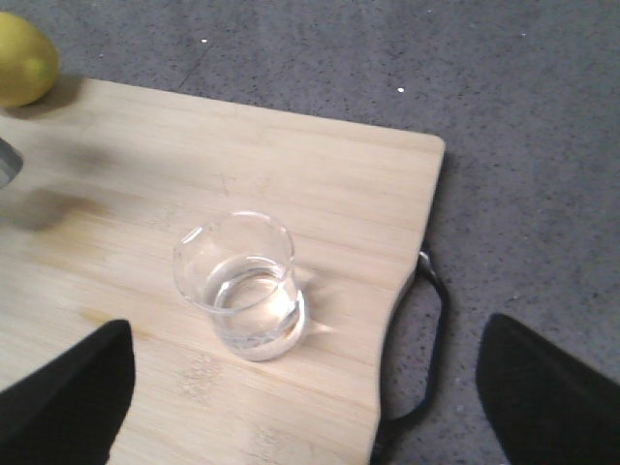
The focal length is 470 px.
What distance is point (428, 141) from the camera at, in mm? 301mm
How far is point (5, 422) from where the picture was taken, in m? 0.07m
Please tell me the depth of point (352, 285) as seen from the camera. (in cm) 25cm
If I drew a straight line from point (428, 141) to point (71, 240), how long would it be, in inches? 9in
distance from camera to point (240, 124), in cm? 33cm
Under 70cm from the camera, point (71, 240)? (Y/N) Y
